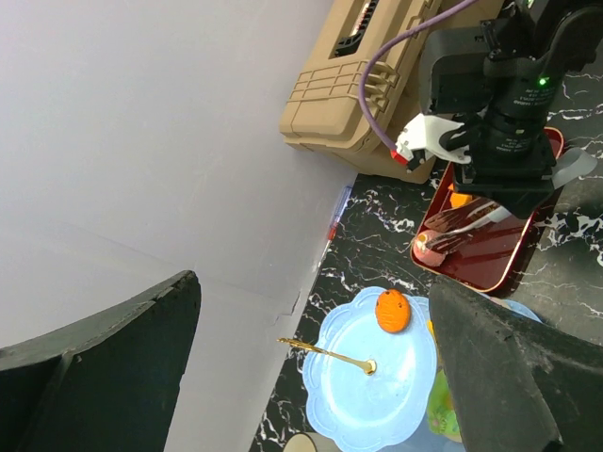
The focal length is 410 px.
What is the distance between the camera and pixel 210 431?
2.631ft

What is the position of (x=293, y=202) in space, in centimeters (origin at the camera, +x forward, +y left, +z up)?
(82.8, 1.5, 4.7)

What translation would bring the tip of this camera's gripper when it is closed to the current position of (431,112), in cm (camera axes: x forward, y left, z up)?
(21.3, -11.3, 12.1)

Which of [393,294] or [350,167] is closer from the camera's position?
[393,294]

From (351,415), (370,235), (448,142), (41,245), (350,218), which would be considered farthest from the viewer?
(350,218)

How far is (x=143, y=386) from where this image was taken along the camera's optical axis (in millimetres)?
103

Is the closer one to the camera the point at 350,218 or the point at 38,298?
the point at 38,298

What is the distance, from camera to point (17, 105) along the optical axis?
0.600m

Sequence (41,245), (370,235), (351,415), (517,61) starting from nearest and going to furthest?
(517,61)
(351,415)
(41,245)
(370,235)

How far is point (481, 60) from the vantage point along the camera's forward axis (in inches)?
12.81

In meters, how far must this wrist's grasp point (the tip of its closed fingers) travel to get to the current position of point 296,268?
0.707

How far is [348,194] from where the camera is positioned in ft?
2.833

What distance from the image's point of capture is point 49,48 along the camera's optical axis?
60.9 centimetres

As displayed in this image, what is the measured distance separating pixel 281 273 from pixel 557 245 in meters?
0.505

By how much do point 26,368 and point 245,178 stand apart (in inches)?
28.40

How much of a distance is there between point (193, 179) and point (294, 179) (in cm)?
19.8

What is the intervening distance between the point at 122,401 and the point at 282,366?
78.6cm

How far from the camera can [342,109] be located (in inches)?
22.93

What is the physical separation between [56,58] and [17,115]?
100 mm

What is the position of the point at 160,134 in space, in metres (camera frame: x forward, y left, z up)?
(0.696, 0.236, 0.154)

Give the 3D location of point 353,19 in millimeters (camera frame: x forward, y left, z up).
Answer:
(671, -87, 343)

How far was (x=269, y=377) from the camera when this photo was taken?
2.798 ft

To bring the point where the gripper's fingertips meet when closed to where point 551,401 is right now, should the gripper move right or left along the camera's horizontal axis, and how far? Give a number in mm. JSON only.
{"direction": "right", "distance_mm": 39}

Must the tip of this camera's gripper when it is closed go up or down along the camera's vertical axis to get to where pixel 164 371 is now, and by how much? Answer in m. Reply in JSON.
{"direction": "down", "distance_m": 0.022}

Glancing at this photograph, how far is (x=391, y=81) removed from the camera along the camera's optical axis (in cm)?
57.1

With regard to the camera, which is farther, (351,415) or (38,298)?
(38,298)

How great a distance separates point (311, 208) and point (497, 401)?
0.763m
